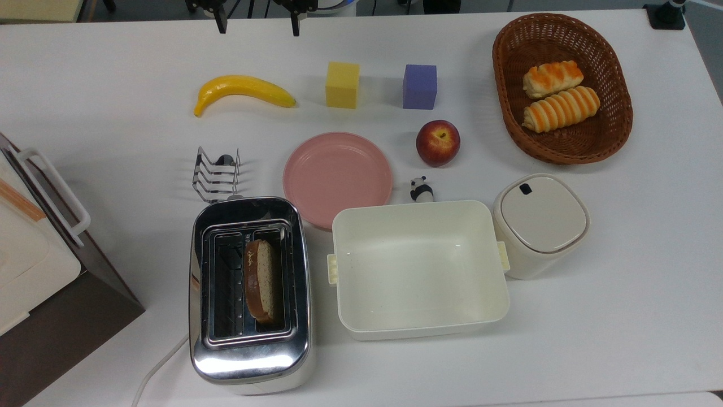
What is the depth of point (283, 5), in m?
0.590
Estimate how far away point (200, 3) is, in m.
0.593
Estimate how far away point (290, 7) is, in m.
0.592
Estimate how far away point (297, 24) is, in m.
0.625
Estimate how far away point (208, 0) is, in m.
0.593
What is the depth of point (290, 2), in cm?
58.6
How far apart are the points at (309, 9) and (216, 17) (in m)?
0.117
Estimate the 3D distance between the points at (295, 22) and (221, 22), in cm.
9.2
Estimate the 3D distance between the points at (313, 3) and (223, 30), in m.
0.126
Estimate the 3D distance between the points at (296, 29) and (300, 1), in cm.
3.9
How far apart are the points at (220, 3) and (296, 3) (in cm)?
8.9
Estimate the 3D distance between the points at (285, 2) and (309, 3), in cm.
2.7
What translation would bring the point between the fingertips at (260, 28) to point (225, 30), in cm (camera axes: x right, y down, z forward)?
-4.2, 0.5, -0.7
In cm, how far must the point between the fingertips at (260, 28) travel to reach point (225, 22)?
4.3
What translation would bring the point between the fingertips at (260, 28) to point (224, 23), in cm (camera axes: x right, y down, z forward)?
-4.2, -0.2, -1.2
